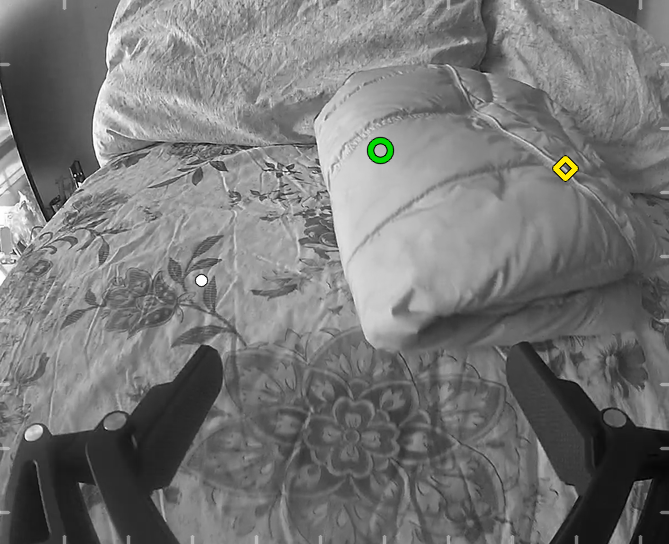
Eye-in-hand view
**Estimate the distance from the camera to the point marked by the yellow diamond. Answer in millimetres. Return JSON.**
{"answer_mm": 204}

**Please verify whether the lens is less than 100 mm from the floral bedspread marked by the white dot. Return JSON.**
{"answer": false}

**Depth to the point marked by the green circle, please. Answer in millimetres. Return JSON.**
{"answer_mm": 240}

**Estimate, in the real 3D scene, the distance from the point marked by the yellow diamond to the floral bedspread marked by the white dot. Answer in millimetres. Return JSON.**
{"answer_mm": 308}

